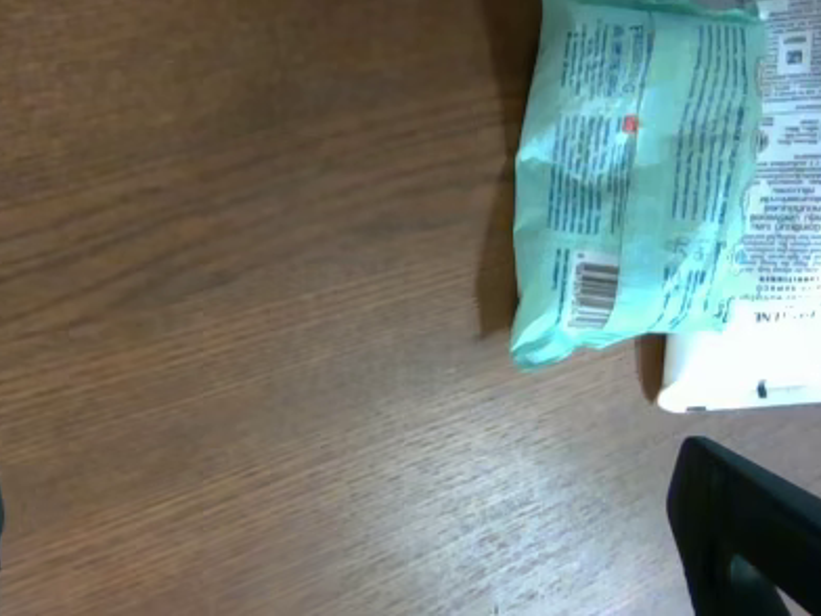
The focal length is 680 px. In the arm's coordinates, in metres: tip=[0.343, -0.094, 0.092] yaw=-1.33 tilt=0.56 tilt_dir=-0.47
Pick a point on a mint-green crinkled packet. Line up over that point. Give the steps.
Mint-green crinkled packet: at (641, 122)
Where the gripper would land: (195, 343)
Error right in the picture ≈ 0.132 m
Error up in the picture ≈ 0.065 m
Picture right, in the arm's axes = (cos(yaw), sin(yaw)) = (cos(-1.33), sin(-1.33)) = (0.238, -0.971)
Picture up, in the arm's axes = (-sin(yaw), cos(yaw)) = (0.971, 0.238)
Move = error right × picture right + error up × picture up = 0.132 × (0.238, -0.971) + 0.065 × (0.971, 0.238) = (0.095, -0.113) m
Target = tip + move = (0.343, -0.094) + (0.095, -0.113) = (0.438, -0.207) m
Distance to move = √(0.095² + (-0.113)²) = 0.148 m
Lined up before the move (within 0.02 m)? 0.148 ≥ 0.02, so no
